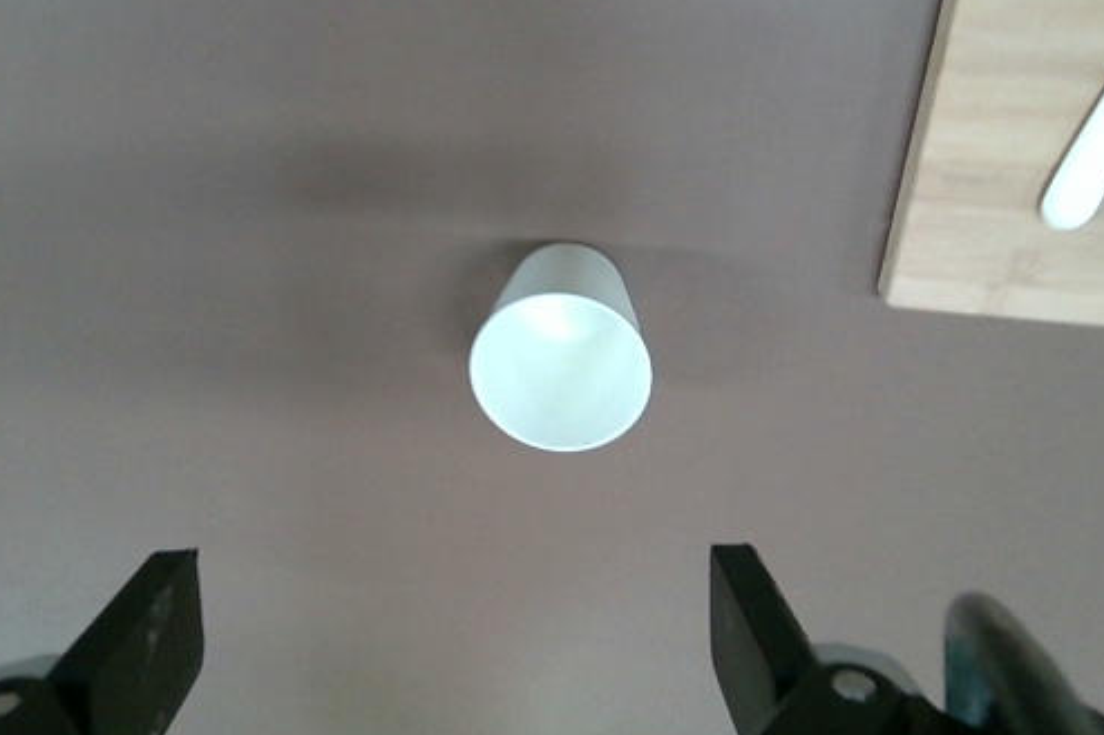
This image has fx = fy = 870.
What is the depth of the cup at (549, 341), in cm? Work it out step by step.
Actual size: about 8.6 cm
Endpoints: (522, 263), (587, 447)
Size in pixels = sqrt((587 - 522)^2 + (447 - 263)^2) = 195 px
Depth = focal length * actual size / size in pixels = 870 * 8.6 / 195 = 38.4 cm
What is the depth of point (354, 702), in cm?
55.8
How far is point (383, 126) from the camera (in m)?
0.410
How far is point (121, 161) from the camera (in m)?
0.429
